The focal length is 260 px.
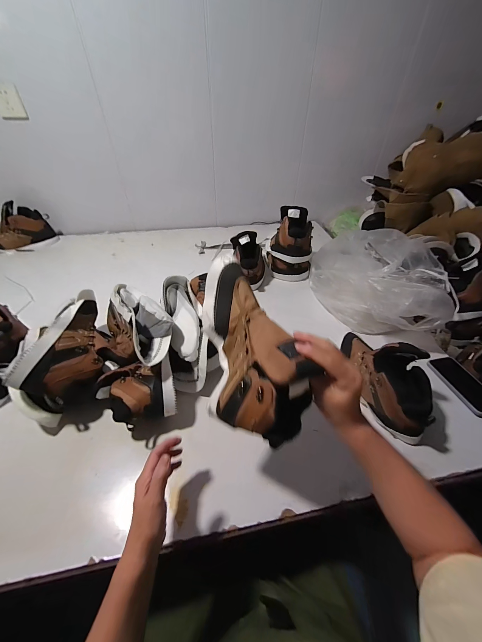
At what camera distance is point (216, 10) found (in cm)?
83.3

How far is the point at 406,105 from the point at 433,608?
5.113ft

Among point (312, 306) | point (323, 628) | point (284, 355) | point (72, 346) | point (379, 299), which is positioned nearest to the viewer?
point (284, 355)

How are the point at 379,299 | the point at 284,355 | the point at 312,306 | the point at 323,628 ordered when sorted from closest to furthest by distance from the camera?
the point at 284,355, the point at 323,628, the point at 379,299, the point at 312,306

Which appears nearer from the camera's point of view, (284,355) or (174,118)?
(284,355)

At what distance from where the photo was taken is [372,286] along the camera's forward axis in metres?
0.652

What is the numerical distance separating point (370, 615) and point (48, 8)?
85.36 inches

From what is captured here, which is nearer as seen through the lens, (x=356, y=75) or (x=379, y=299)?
(x=379, y=299)

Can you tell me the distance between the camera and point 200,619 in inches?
18.11

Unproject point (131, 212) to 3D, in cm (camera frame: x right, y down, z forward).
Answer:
(-51.3, -51.3, 121.2)

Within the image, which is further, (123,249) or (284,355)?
(123,249)

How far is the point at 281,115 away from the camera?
3.548ft

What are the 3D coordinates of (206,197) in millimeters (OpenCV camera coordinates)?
(-162, -590, 1228)

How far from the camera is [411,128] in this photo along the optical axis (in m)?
1.164

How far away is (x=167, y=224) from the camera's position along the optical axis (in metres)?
1.281

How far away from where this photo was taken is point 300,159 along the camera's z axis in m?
1.196

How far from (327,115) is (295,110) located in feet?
0.479

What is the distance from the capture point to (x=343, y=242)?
93.7cm

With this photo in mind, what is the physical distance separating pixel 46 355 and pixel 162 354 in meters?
0.209

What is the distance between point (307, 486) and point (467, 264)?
79.8cm

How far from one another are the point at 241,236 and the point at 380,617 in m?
0.989

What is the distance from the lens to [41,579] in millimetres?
380

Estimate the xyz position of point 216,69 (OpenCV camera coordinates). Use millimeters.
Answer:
(-89, -911, 935)
